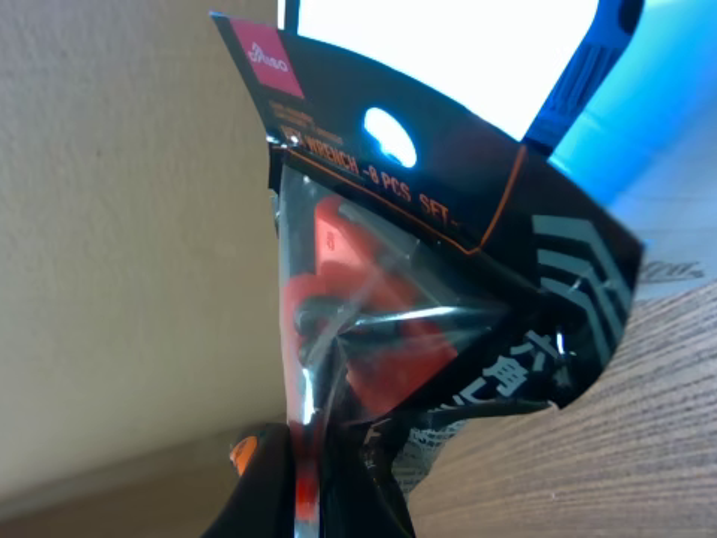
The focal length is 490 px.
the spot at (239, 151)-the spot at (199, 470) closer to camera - The spot at (239, 151).
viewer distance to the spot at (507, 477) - 262 mm.
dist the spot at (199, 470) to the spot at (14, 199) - 707 mm.
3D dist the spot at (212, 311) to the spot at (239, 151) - 190 mm.
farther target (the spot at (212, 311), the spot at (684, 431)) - The spot at (212, 311).
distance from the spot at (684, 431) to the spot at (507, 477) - 121 mm.
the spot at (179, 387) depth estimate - 543 mm.
